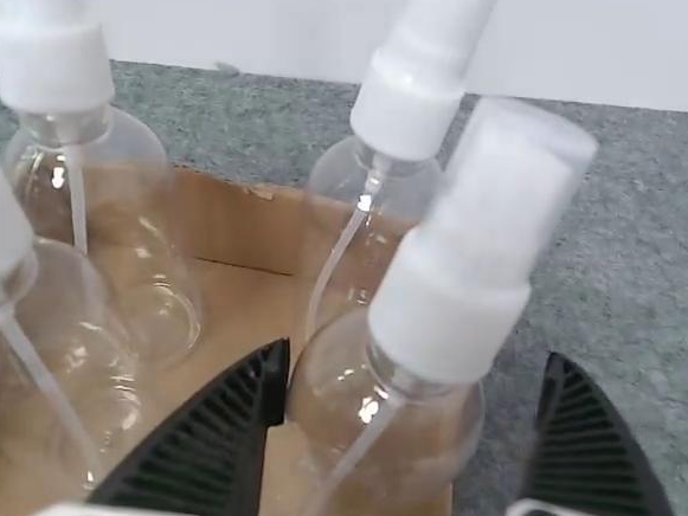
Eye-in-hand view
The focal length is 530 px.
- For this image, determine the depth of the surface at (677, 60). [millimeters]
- The depth is 388 mm.
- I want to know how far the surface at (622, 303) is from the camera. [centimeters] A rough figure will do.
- Its depth is about 28 cm.
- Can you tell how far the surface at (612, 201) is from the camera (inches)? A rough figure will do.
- Around 13 in.
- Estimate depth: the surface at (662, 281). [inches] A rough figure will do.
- Depth: 11 in.
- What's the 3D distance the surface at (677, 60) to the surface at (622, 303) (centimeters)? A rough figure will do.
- I'd say 23 cm.
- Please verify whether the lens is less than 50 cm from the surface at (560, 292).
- yes
